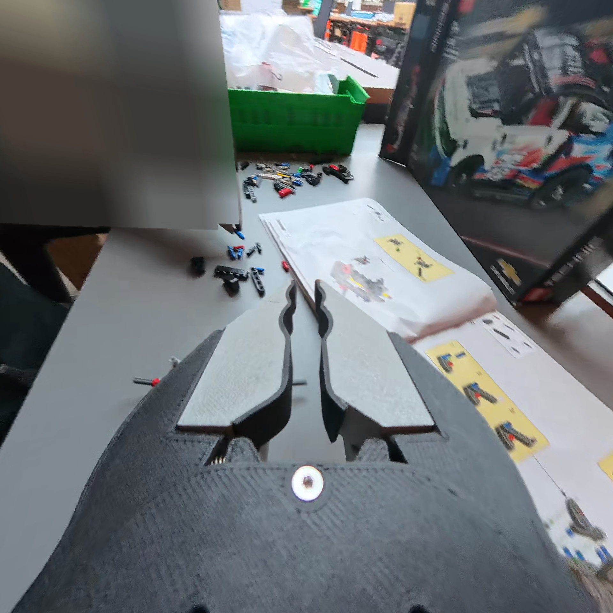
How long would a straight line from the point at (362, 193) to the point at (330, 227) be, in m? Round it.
Approximately 0.13m.

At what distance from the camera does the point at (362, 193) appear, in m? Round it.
Depth: 0.45m.

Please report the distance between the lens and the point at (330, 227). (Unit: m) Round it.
It's 0.38m away.

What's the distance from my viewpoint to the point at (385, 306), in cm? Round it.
The camera is 27cm from the point at (385, 306).

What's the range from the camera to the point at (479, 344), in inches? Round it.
Maybe 10in.

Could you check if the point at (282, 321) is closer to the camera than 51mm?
Nope

